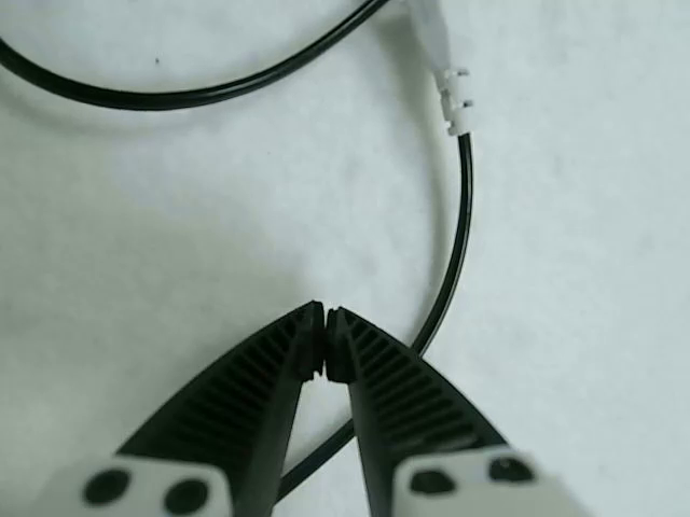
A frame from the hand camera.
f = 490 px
The estimated depth of the spot at pixel (681,350) from the camera is 0.157 metres.
distance from the spot at pixel (375,119) to the spot at pixel (634,499) is roughly 0.148 metres
The camera is separated from the spot at pixel (634,499) by 0.159 metres.
Between the spot at pixel (375,119) and the spot at pixel (625,371), the nearer to the camera turns out to be the spot at pixel (375,119).
The depth of the spot at pixel (321,16) is 0.128 metres.
The distance separating the spot at pixel (28,206) and the spot at pixel (681,350) is roughly 0.194 metres.
The camera's distance to the spot at pixel (28,206) comes out to 0.120 metres.
The scene depth at the spot at pixel (274,70) is 0.125 metres.
